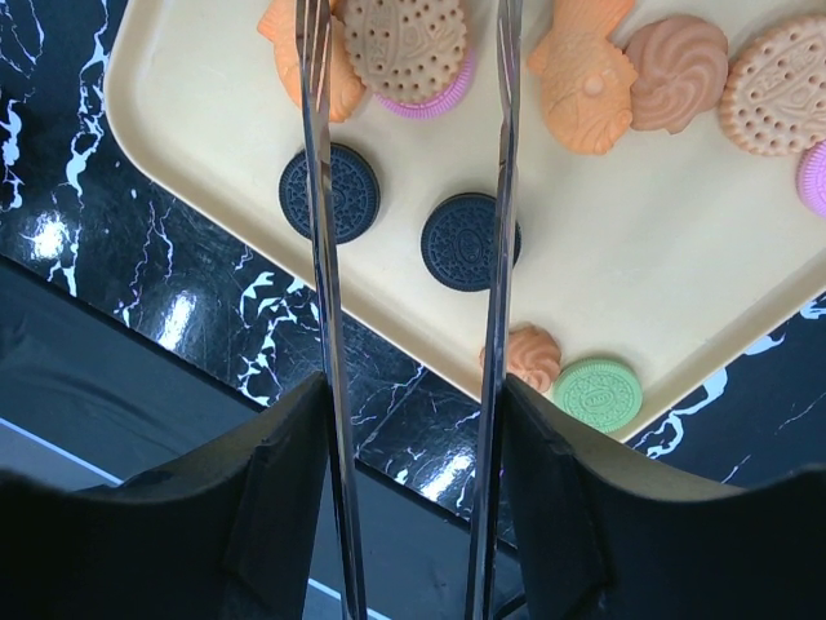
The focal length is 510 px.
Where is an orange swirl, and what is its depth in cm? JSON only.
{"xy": [532, 357], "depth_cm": 25.5}
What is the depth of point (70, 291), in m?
0.289
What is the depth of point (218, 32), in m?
0.212
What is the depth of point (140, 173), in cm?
25.0
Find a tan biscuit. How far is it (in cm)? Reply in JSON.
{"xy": [404, 45], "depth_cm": 18.9}
